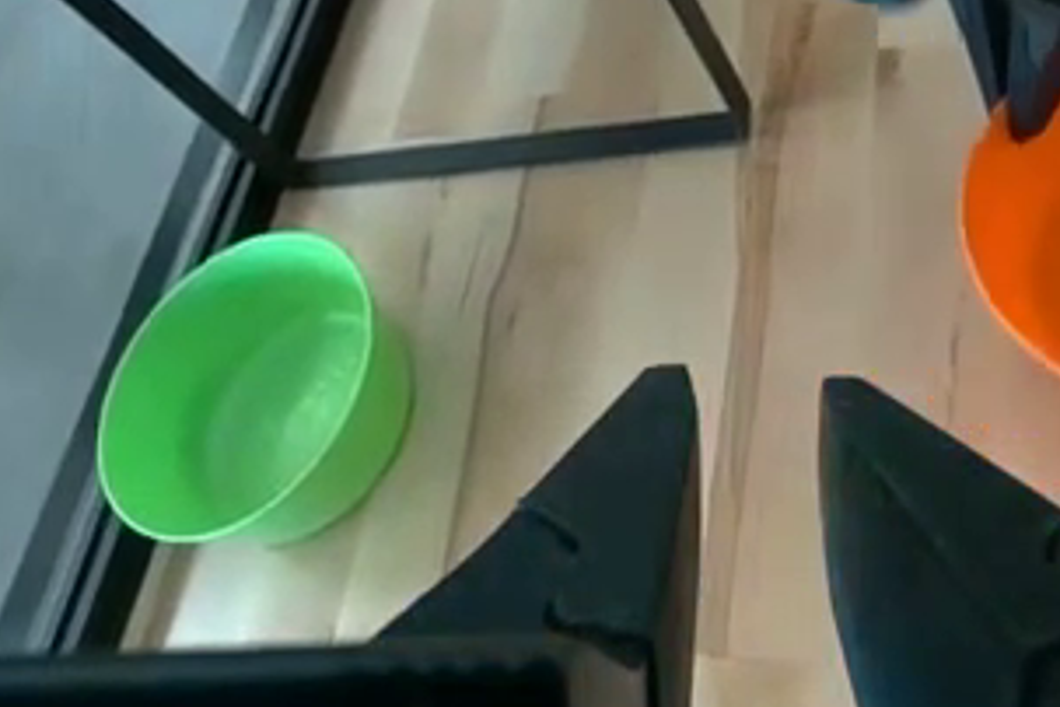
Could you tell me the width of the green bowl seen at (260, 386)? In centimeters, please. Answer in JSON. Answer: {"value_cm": 12.0}
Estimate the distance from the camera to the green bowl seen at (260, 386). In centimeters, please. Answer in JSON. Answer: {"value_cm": 45.4}
